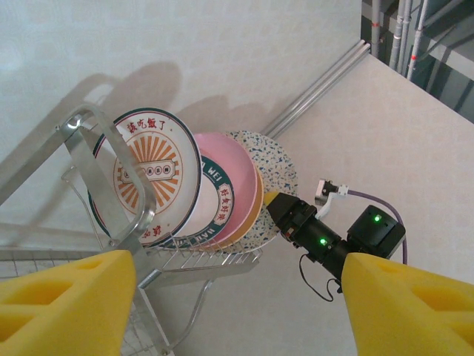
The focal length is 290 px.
### The pink plate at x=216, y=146 right of the gripper?
No

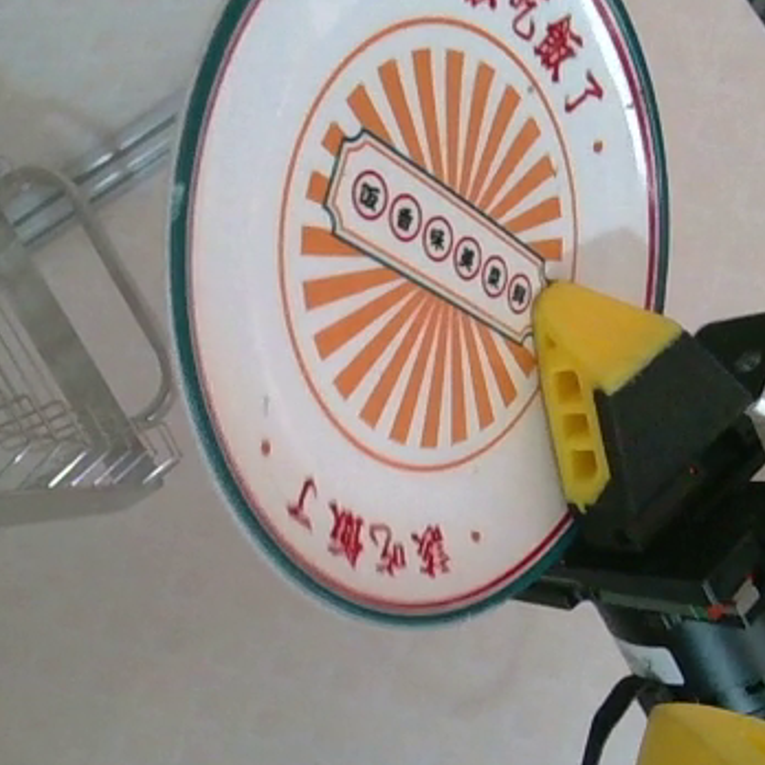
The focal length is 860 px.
### The orange-centred plate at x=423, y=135 right of the gripper?
Yes

